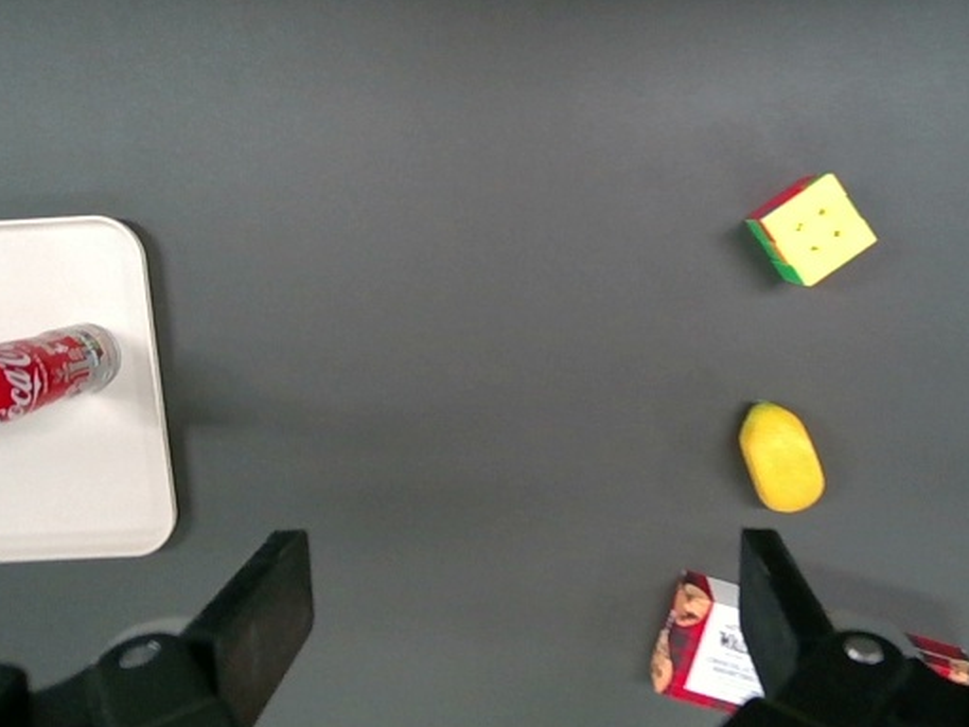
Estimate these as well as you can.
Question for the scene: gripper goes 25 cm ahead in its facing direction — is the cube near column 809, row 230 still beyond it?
yes
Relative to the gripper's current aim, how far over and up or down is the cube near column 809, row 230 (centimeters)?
17.3 cm right, 5.2 cm up
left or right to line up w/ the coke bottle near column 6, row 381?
left
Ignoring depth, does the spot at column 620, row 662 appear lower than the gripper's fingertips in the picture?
yes
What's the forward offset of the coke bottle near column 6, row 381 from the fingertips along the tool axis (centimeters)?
approximately 28.9 cm
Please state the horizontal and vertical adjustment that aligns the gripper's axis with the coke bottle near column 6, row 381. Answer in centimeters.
33.7 cm left, 4.0 cm down
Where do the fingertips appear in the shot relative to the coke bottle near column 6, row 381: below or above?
below
